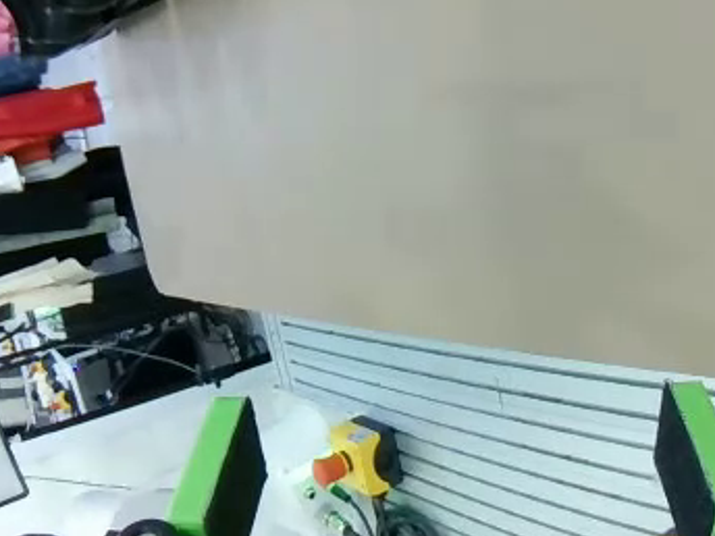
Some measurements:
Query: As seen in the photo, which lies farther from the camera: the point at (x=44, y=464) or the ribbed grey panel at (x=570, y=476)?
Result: point at (x=44, y=464)
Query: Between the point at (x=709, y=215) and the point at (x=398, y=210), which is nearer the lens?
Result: point at (x=709, y=215)
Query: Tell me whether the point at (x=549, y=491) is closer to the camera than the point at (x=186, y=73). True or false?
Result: true
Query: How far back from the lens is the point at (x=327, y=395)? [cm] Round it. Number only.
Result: 107
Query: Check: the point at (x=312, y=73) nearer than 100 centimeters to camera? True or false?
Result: true
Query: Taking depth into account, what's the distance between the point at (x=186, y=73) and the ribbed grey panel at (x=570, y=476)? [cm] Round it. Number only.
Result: 60
